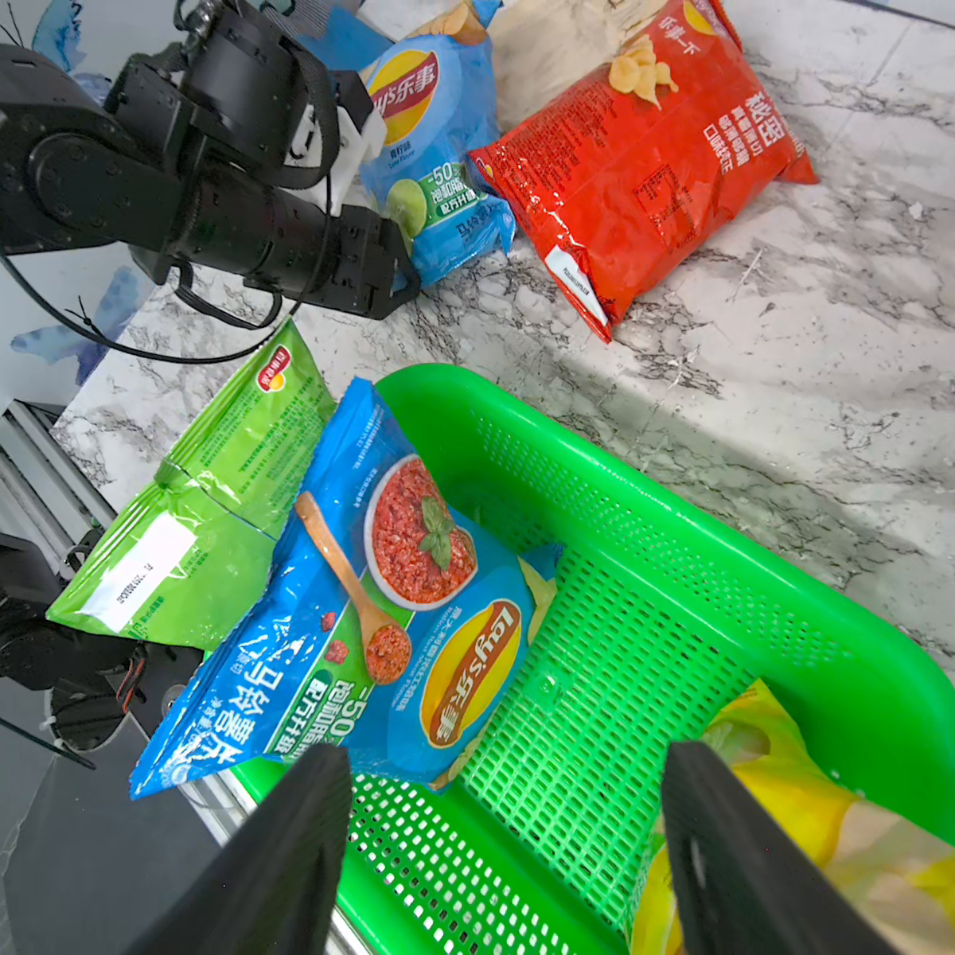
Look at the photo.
Going by the picture, should the yellow bag at [914, 886] be shifted left or right to make it more off-centre? right
If this photo were rotated 90 degrees clockwise, would the green bag at [172, 578] end up nearer the bottom or top? top
